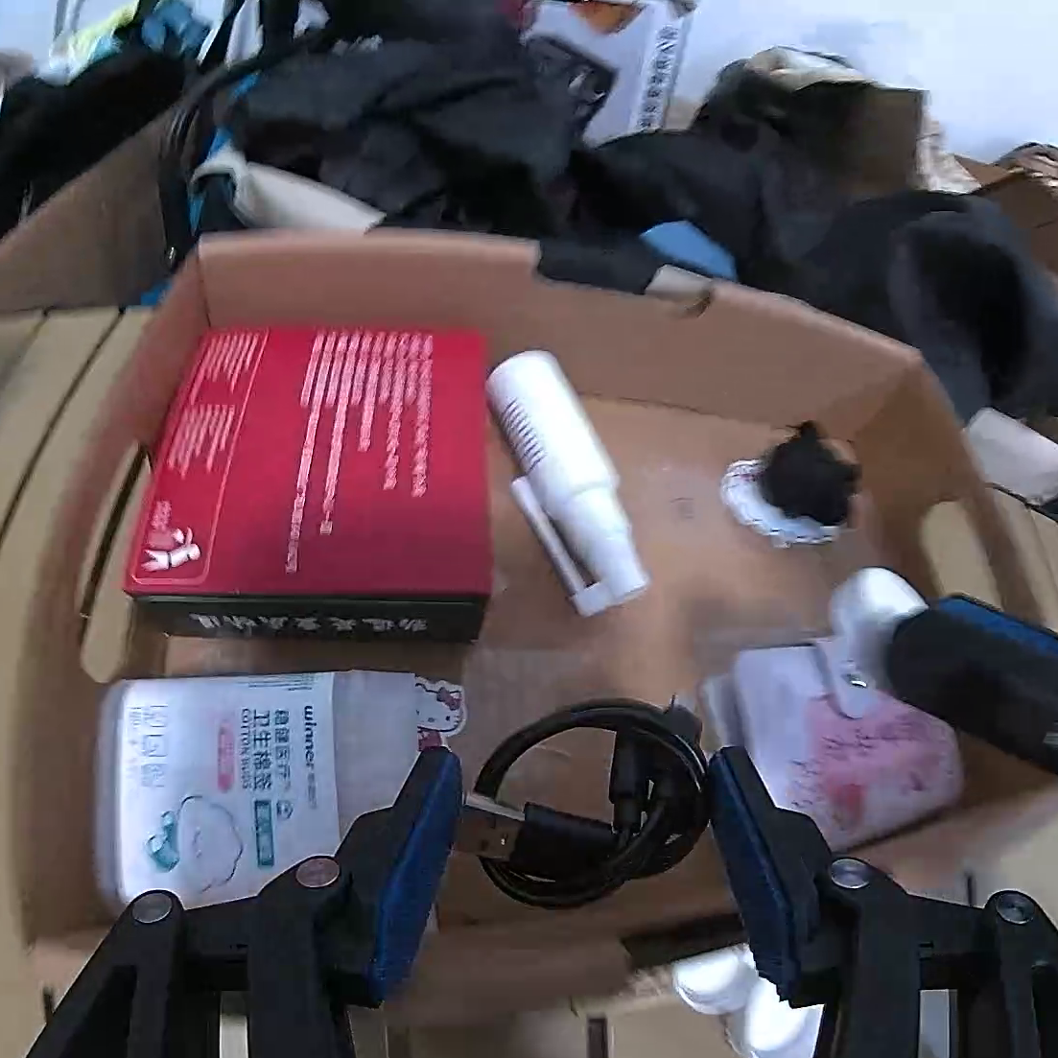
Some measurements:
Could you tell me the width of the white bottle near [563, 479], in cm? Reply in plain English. The width of the white bottle near [563, 479] is 3.5 centimetres.
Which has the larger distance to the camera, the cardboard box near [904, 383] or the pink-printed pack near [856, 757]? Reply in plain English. For the cardboard box near [904, 383] versus the pink-printed pack near [856, 757], the deeper object is the cardboard box.
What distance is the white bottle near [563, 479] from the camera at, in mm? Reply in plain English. The estimated depth of the white bottle near [563, 479] from the camera is 190 millimetres.
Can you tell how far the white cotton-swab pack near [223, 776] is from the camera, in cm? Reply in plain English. The white cotton-swab pack near [223, 776] appears at a camera distance of 10.7 centimetres.
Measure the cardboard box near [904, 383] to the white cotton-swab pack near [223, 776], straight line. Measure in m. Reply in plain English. A straight line from the cardboard box near [904, 383] to the white cotton-swab pack near [223, 776] would be 0.306 metres long.
